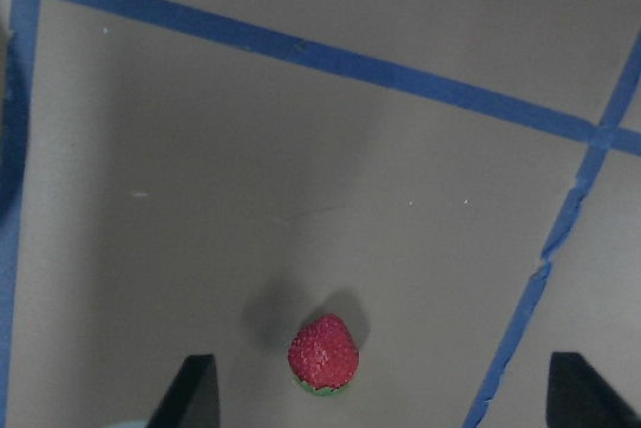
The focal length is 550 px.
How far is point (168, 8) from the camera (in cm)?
20.5
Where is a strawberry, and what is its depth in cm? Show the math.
Pixel: (322, 355)
Edges: (306, 327), (342, 387)
Size in the image = √((342 − 306)² + (387 − 327)²) = 70 px
Physical size ≈ 3.2 cm
Distance from the camera = focal length × physical size / size in the image = 550 × 3.2 / 70 = 25.1 cm
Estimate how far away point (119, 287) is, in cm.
24.7
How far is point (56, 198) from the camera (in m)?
0.227
